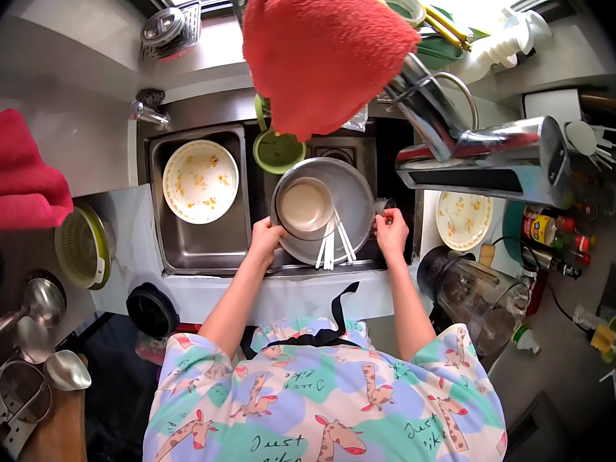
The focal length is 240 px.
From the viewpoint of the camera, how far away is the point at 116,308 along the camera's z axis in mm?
524

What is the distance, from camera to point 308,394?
227mm

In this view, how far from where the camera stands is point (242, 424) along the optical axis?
0.580 ft

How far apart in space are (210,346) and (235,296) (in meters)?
0.117

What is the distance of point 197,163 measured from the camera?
0.539 m

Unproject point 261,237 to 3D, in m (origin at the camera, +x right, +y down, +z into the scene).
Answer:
(-0.100, 0.014, 0.504)

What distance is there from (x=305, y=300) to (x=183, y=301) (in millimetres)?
311

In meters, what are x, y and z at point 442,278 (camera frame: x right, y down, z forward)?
(0.298, 0.103, 0.455)

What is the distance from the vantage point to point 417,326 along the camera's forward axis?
0.410 m

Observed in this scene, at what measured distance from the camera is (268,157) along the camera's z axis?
0.582 meters

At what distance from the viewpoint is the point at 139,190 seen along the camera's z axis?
1.523ft

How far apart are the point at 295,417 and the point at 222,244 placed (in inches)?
21.60

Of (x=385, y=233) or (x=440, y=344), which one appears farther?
(x=385, y=233)

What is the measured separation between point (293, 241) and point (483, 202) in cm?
52.8

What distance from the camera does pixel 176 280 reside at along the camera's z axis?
1.718 feet

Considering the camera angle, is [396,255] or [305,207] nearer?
[396,255]

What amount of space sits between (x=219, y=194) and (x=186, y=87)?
0.282m

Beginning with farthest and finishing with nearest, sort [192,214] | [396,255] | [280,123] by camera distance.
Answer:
[192,214]
[396,255]
[280,123]

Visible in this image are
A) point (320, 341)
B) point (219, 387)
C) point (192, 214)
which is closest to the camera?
point (219, 387)

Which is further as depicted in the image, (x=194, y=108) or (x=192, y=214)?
(x=192, y=214)

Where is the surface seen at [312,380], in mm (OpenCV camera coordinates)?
(8, 186, 252)

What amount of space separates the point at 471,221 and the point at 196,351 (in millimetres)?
687

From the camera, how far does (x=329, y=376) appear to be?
0.259 meters
